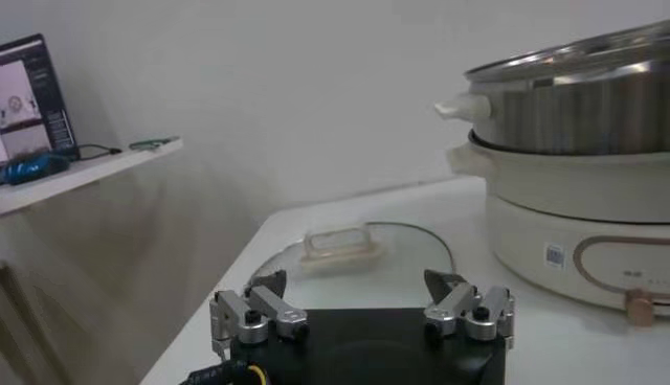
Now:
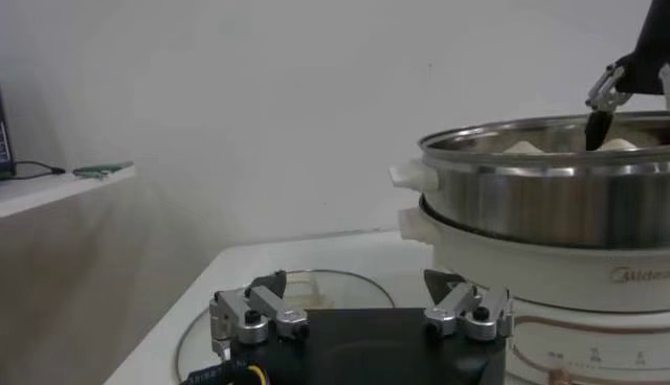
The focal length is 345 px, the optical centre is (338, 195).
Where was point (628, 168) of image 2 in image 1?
out of view
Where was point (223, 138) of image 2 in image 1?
[261, 104]
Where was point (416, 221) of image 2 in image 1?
[466, 156]
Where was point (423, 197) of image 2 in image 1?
[473, 132]
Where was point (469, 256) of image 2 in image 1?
[528, 182]
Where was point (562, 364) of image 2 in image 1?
[641, 283]
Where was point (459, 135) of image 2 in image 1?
[507, 65]
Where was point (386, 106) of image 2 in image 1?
[424, 50]
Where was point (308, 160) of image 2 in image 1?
[347, 117]
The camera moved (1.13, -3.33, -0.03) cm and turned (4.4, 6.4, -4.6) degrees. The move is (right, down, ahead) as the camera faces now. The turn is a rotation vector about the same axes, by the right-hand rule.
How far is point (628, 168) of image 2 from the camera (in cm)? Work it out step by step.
Match in image 1: out of view, so can't triangulate
Depth by eye ≈ 23.1 cm
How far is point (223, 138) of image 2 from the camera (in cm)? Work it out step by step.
Match in image 1: (261, 104)
Lens distortion: small
With the camera's turn undone = (261, 104) rotated by (-4.4, -6.4, 4.6) degrees = (228, 122)
Disparity in y = 122 − 138 = -16 px
Pixels from centre = 122 − 195 = -73 px
Depth = (focal length × move down − pixels from centre × move ahead) ÷ disparity = (345 × (-3.33) − (-73) × (-0.03)) ÷ (-16) = (-1148.85 − 2.19) ÷ (-16) = -1151.04 ÷ (-16) = 71.9 cm
